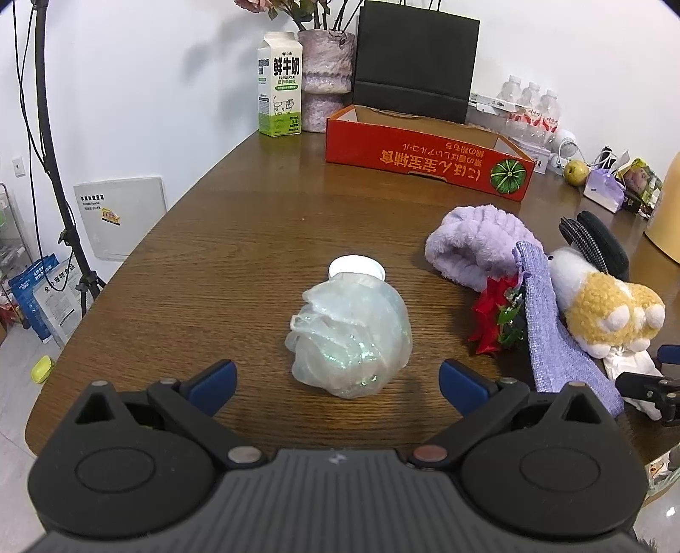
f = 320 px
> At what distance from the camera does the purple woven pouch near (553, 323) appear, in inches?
7.2 in
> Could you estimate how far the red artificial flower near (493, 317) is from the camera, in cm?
17.7 cm
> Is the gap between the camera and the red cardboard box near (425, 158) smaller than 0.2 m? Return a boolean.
False
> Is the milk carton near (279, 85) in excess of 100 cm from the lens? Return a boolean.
False
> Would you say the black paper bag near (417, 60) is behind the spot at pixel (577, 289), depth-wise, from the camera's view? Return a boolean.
True
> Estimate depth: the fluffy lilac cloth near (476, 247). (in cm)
21.4 cm
